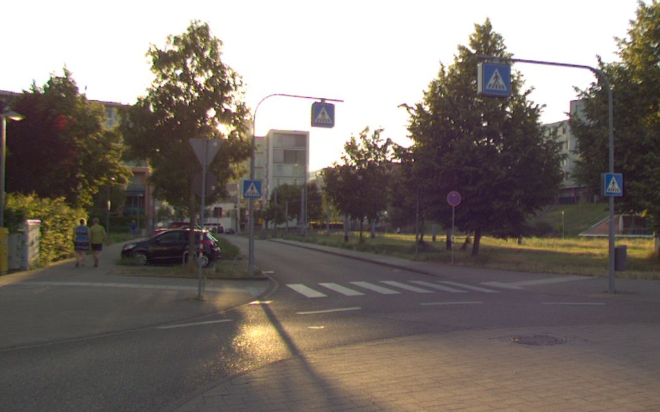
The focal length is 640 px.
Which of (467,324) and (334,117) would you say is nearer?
(467,324)

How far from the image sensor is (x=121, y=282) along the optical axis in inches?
760

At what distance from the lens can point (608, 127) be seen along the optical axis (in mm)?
22629

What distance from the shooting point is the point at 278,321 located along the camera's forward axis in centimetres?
1273

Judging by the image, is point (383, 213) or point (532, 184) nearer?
point (532, 184)

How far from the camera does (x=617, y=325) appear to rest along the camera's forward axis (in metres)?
10.6

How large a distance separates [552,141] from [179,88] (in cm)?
1681

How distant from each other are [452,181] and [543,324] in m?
17.5

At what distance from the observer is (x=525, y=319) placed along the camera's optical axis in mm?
11602

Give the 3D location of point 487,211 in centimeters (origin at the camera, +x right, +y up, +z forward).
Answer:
(727, -22, 2871)

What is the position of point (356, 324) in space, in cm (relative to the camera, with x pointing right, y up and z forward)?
(51, -214, 1192)

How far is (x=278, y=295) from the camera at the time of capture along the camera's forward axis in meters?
17.9

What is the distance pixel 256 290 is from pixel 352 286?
123 inches

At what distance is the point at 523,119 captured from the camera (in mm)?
27864

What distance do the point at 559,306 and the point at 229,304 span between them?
770 centimetres

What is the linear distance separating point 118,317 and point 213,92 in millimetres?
9767

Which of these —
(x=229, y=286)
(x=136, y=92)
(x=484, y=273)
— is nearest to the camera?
(x=229, y=286)

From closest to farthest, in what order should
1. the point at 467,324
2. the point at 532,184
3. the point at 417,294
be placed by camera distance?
the point at 467,324
the point at 417,294
the point at 532,184

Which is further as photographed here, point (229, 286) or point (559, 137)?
point (559, 137)

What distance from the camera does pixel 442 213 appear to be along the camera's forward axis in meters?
29.2

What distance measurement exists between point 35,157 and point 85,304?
20692 millimetres

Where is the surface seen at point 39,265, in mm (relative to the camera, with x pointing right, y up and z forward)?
(-9665, -1964, 23228)

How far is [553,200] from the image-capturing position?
2874 centimetres
